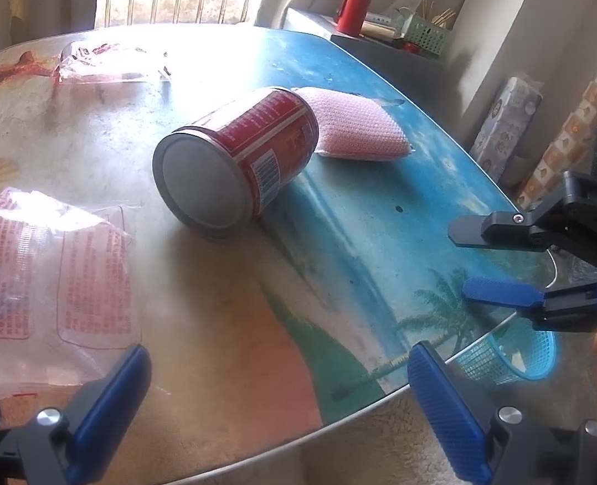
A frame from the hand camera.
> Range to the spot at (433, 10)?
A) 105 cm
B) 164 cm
A) 105 cm
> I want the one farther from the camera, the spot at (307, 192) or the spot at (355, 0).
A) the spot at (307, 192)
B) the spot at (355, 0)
B) the spot at (355, 0)
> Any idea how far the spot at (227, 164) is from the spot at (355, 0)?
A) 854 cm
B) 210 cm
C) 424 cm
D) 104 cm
D) 104 cm
